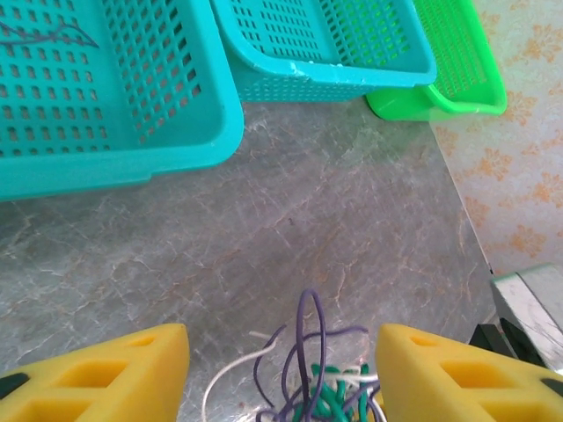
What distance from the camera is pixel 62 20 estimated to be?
0.844 ft

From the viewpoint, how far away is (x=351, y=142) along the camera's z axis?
42.8 centimetres

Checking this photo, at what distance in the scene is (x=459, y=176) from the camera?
63.6 cm

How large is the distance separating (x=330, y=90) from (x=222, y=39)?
15.6cm

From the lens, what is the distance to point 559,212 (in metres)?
0.537

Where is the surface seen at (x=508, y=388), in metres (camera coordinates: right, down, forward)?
(0.041, 0.031, 0.060)

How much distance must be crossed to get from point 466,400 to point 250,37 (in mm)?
384

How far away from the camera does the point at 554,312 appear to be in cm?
11.5

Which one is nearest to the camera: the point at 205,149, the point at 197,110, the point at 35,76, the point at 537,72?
the point at 205,149

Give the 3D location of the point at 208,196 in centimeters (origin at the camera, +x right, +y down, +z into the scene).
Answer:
(-5.8, -1.3, 29.1)

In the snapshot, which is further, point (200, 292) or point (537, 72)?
point (537, 72)

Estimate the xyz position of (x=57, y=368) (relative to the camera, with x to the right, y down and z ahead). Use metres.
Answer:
(-0.043, 0.031, 0.067)

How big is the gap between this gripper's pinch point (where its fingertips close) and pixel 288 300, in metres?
0.222

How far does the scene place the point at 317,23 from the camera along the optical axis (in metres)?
0.439

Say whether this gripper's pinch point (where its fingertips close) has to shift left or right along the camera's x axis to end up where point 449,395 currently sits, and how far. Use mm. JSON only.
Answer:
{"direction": "right", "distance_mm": 28}

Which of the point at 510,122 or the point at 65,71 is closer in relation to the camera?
the point at 65,71

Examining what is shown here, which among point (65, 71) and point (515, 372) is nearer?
point (515, 372)

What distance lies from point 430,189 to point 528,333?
0.424 m

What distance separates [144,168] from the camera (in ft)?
0.516

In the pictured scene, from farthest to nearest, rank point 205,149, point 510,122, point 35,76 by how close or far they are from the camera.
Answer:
point 510,122 > point 35,76 > point 205,149

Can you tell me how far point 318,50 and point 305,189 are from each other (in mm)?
192

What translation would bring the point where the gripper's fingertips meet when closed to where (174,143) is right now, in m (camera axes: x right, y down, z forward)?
(-0.067, -0.078, 0.127)

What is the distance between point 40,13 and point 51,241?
16.7 cm

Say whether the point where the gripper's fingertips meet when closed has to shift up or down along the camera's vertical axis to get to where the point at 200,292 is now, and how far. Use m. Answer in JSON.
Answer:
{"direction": "down", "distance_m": 0.027}

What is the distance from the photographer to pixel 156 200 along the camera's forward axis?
0.265 m

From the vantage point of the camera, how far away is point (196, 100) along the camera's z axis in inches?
8.14

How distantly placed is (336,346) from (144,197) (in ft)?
0.721
